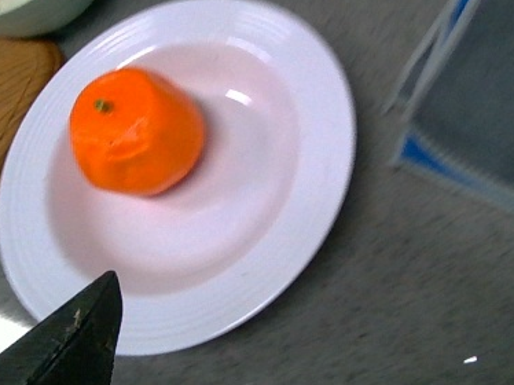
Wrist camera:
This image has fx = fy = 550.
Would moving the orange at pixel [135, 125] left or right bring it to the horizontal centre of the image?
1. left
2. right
2
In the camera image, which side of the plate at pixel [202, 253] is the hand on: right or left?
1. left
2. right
2
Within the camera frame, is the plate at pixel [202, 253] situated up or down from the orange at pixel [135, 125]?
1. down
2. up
1
